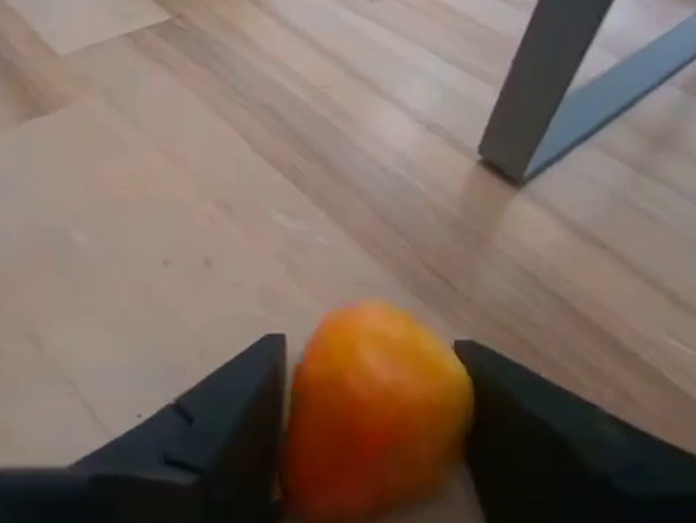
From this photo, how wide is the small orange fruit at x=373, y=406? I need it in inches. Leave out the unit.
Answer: 1.2
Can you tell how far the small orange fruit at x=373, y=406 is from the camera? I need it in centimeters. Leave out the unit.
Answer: 8.4
